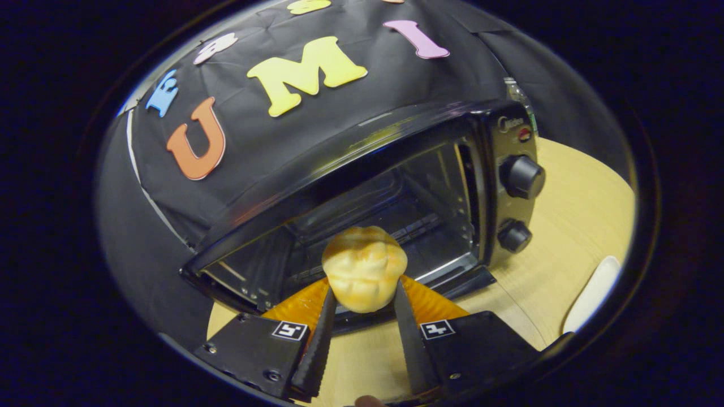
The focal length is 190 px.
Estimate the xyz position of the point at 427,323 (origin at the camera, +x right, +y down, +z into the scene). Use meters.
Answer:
(0.032, 0.064, 0.068)

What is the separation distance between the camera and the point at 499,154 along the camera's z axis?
9.5cm

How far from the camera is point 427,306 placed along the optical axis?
0.291ft

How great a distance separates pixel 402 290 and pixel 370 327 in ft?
0.43

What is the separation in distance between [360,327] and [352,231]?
150mm

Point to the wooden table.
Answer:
(577, 226)

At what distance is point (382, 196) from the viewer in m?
0.37

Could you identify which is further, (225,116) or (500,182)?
(225,116)

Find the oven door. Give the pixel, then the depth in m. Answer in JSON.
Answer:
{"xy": [452, 285], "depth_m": 0.176}

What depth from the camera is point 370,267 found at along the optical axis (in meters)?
0.12

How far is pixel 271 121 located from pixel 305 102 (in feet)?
0.43

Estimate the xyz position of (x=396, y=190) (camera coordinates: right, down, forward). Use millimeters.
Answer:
(69, -40, 369)

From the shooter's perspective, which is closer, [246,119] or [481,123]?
[481,123]

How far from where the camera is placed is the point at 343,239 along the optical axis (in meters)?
0.14

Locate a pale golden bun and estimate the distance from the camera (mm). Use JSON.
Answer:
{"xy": [364, 268], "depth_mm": 121}

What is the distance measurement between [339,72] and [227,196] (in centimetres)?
62.8

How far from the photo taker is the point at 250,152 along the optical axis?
19.49 inches

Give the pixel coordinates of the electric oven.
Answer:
(390, 169)

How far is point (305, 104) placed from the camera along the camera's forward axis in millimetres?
473

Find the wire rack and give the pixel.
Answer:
(419,229)

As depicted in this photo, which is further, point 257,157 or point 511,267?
point 257,157

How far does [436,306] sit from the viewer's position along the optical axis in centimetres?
8.7
